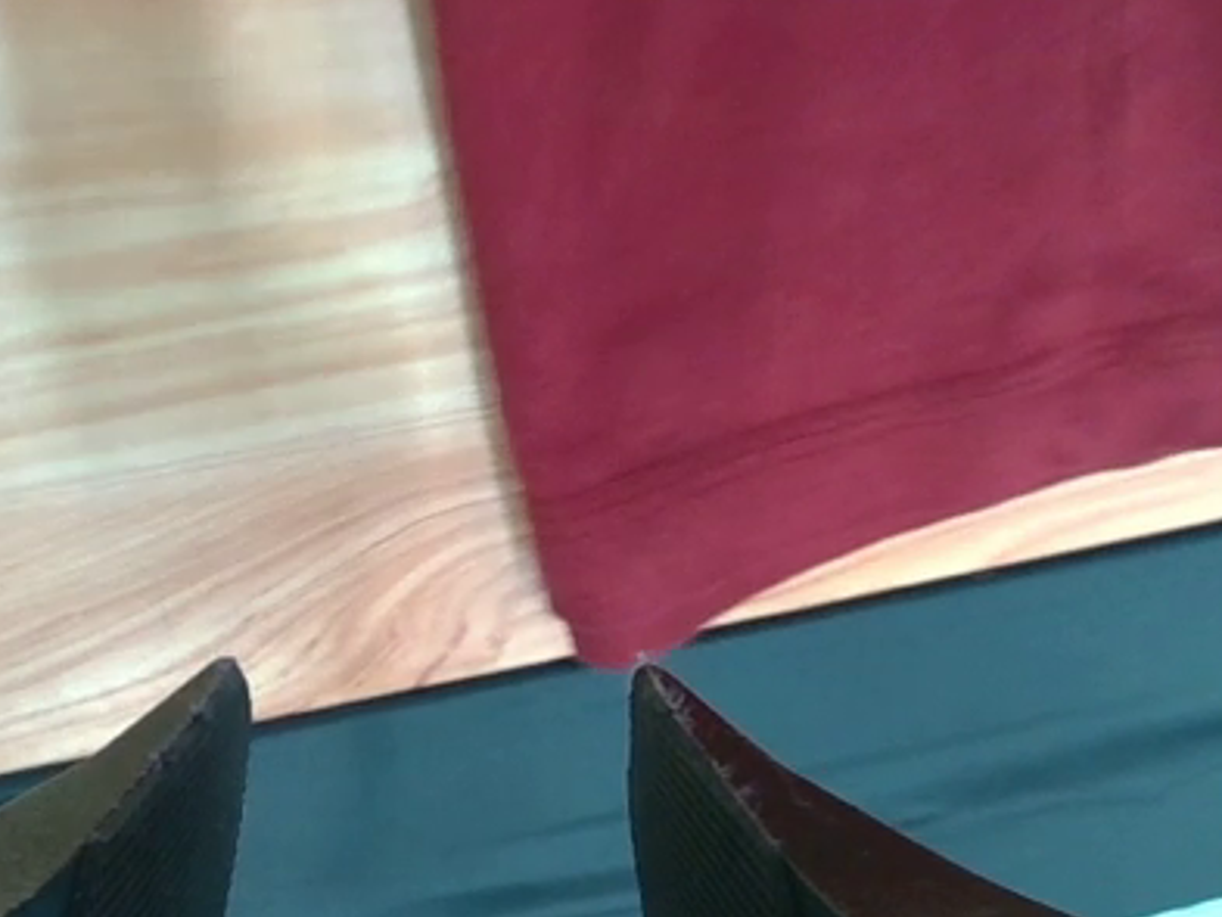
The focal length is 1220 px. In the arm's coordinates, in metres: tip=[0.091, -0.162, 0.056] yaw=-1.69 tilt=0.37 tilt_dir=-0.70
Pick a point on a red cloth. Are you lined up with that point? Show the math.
Red cloth: at (937, 144)
Where the gripper would land: (370, 496)
Offset right in the image ≈ 0.083 m
Offset up in the image ≈ 0.052 m
Image right, in the arm's axes = (cos(yaw), sin(yaw)) = (cos(-1.69), sin(-1.69)) = (-0.119, -0.993)
Image up, in the arm's axes = (-sin(yaw), cos(yaw)) = (0.993, -0.119)
Move = offset right × image right + offset up × image up = 0.083 × (-0.119, -0.993) + 0.052 × (0.993, -0.119) = (0.042, -0.089) m
Target = tip + move = (0.091, -0.162) + (0.042, -0.089) = (0.133, -0.251) m
Length of the move = √(0.042² + (-0.089)²) = 0.098 m
Lined up (within 0.02 m)? 0.098 ≥ 0.02, so no
